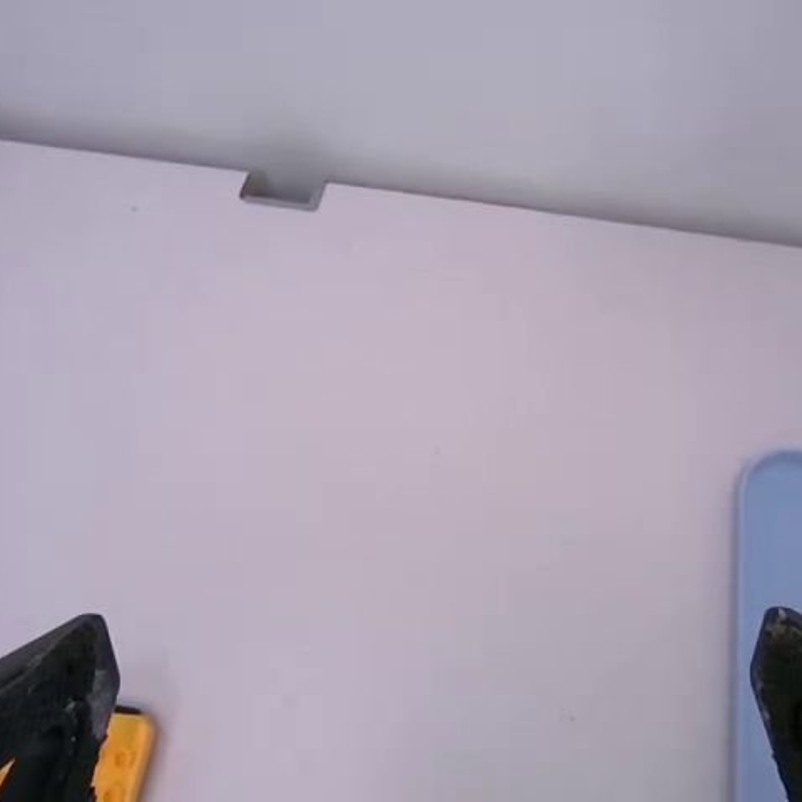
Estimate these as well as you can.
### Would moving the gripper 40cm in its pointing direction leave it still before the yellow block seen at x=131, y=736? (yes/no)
no

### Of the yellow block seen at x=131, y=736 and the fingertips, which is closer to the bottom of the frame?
the yellow block seen at x=131, y=736

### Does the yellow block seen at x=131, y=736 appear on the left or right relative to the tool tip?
left

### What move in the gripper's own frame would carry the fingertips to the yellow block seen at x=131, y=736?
15.2cm to the left; 21.7cm down; 15.1cm forward

